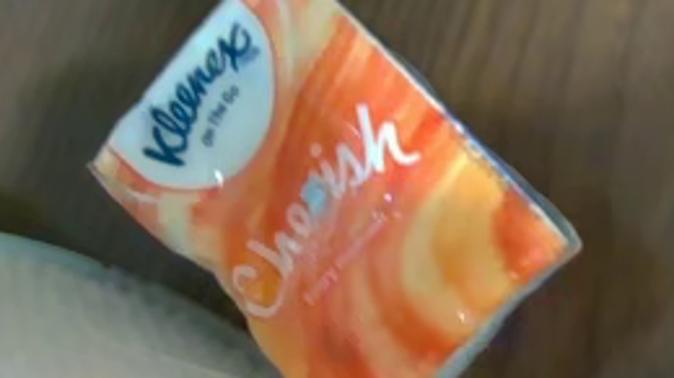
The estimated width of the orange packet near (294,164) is 1.9 in.
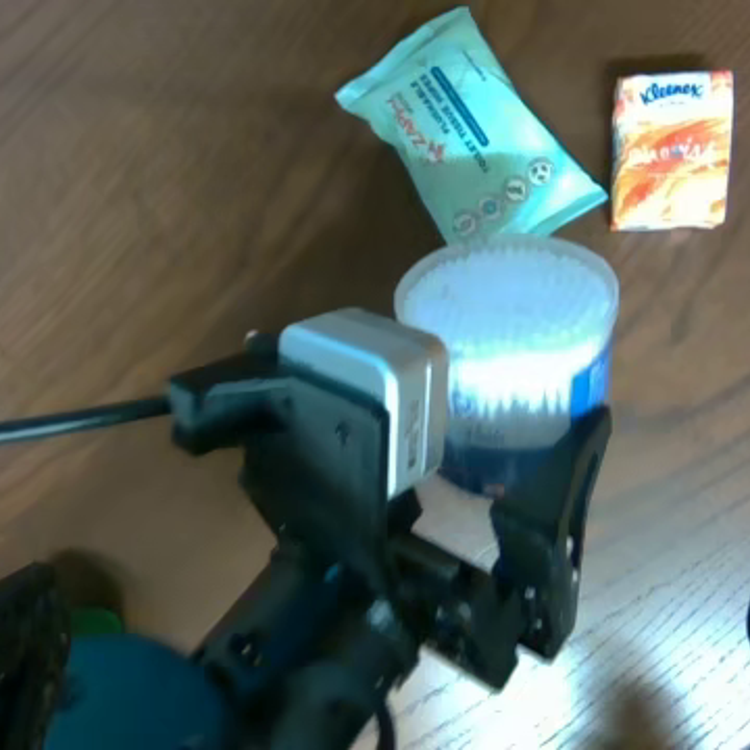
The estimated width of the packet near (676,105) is 2.1 in.
